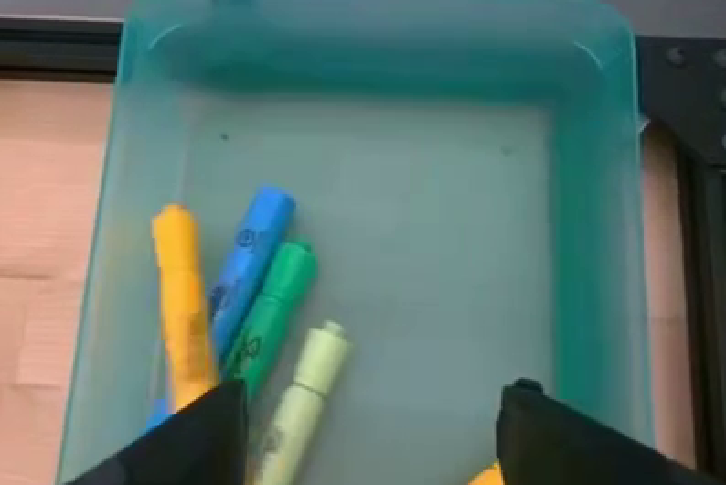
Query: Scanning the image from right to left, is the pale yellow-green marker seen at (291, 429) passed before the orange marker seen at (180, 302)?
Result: yes
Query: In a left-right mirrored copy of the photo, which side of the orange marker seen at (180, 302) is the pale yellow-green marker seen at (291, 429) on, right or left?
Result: left
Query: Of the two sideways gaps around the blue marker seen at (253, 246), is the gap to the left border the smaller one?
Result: yes
